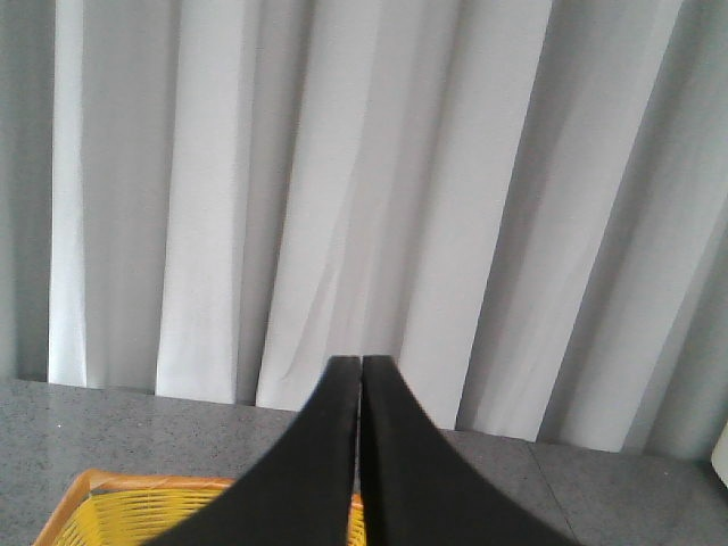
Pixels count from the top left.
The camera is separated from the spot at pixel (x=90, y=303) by 68.9 centimetres.
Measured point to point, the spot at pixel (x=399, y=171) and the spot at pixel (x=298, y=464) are 62.5 centimetres apart.
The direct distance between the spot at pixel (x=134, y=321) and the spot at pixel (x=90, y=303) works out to 6.2 centimetres.
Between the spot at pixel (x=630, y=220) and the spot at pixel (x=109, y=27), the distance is 65.5 centimetres.
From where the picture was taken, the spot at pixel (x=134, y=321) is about 73.2 centimetres away.
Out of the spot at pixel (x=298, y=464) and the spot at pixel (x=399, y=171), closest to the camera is the spot at pixel (x=298, y=464).
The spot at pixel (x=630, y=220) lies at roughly 72.7 centimetres from the camera.
